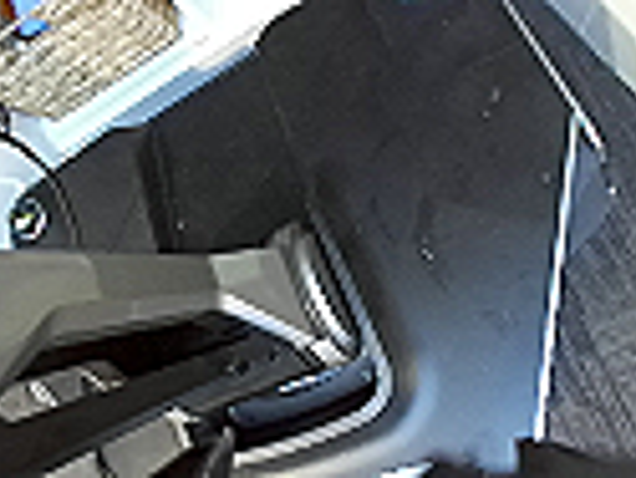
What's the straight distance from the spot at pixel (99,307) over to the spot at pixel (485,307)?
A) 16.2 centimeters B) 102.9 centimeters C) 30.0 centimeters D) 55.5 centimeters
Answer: C) 30.0 centimeters
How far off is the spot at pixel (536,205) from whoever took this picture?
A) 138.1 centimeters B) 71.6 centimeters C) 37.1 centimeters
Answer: C) 37.1 centimeters
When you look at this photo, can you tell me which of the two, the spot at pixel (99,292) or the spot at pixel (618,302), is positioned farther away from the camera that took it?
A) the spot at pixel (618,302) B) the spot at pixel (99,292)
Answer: A) the spot at pixel (618,302)
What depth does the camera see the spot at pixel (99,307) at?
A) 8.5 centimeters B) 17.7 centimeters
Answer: B) 17.7 centimeters
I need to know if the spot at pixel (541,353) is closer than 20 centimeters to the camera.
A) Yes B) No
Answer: B) No
